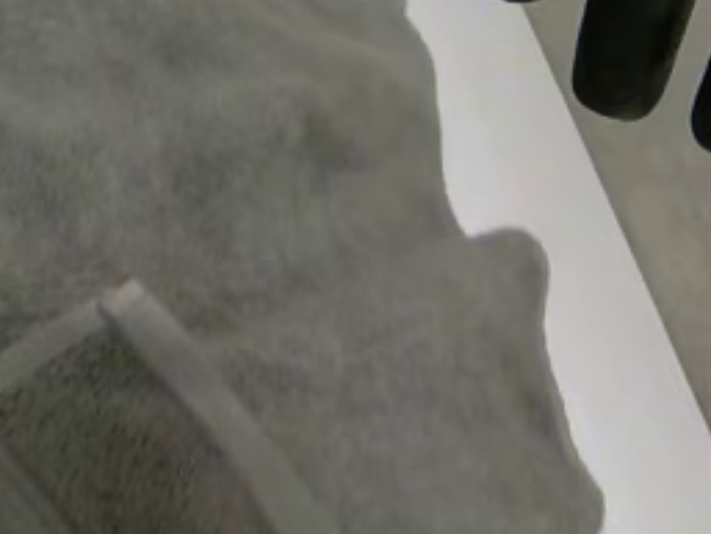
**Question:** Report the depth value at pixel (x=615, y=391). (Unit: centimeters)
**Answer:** Roughly 63.2 centimeters

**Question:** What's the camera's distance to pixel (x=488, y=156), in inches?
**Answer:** Roughly 26.9 inches

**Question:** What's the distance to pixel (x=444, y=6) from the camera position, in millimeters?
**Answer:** Roughly 758 millimeters

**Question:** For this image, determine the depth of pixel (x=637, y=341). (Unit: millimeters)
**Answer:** Roughly 692 millimeters

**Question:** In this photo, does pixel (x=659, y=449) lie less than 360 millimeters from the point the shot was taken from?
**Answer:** No

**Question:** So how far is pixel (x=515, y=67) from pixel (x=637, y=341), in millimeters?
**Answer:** Roughly 223 millimeters

